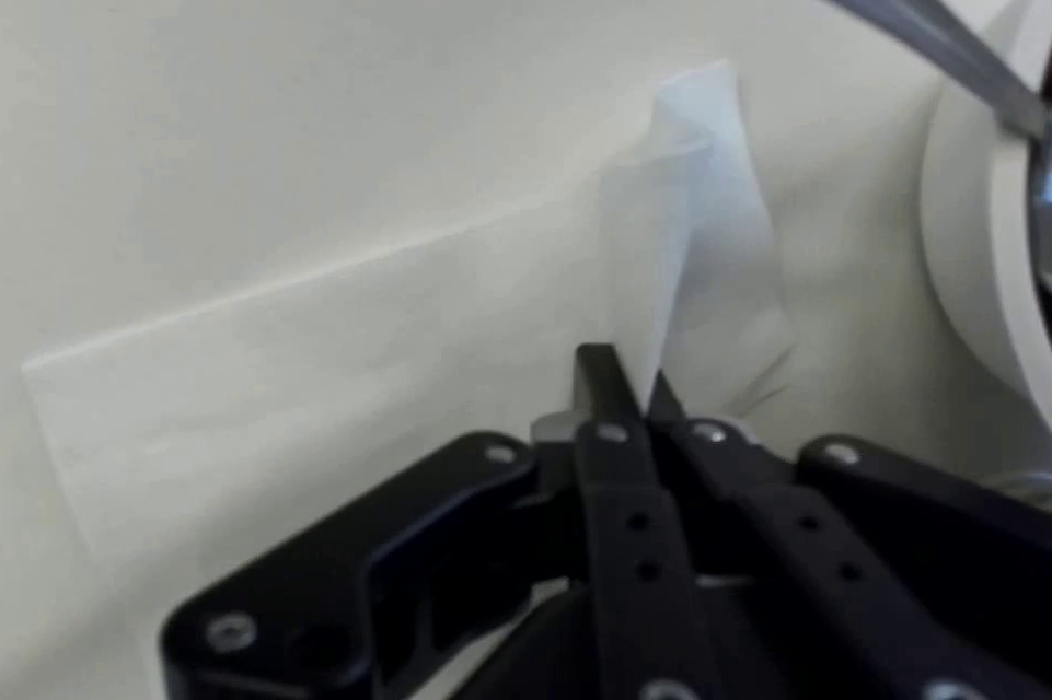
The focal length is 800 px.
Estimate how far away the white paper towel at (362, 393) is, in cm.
18.1
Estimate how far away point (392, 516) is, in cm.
10.5
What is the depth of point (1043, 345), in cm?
14.7
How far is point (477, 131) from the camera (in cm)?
17.9
